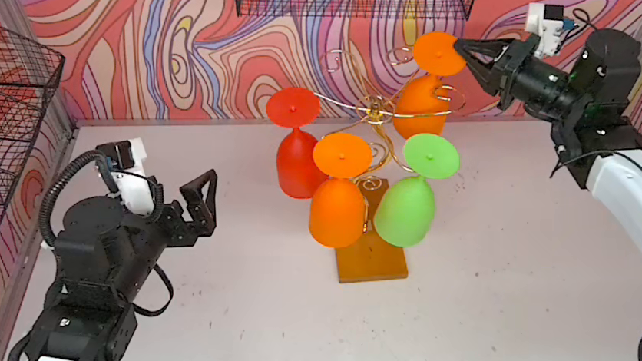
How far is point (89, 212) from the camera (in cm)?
55.1
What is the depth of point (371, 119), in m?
0.806
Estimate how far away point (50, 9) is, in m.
1.053
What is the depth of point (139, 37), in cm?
111.6
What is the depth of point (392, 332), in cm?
92.9
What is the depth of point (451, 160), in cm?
74.1
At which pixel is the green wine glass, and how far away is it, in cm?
(404, 210), 80.0 cm
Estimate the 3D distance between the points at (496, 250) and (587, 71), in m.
0.491
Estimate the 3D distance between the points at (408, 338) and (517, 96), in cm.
42.9
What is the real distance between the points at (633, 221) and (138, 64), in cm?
95.1
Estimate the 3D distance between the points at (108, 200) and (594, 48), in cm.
55.4
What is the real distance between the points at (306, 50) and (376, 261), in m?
0.456
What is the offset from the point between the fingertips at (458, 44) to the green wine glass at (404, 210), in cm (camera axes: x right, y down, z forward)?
-7.2, 23.2, 1.5
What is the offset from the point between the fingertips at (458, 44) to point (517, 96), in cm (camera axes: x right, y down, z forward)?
6.6, 8.0, -4.9
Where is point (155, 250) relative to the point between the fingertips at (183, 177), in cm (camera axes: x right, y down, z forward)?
-0.8, 8.2, -10.6
